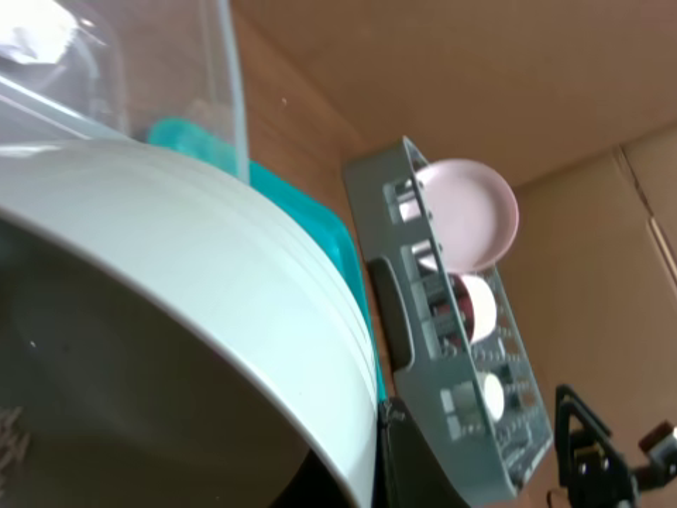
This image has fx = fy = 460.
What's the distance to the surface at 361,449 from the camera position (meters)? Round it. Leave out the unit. 0.07
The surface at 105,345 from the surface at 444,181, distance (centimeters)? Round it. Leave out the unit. 65
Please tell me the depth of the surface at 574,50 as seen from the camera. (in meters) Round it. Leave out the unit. 0.73
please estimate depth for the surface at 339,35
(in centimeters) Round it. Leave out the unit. 64
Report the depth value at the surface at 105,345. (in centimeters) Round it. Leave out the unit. 13
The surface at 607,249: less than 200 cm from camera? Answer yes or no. Yes.
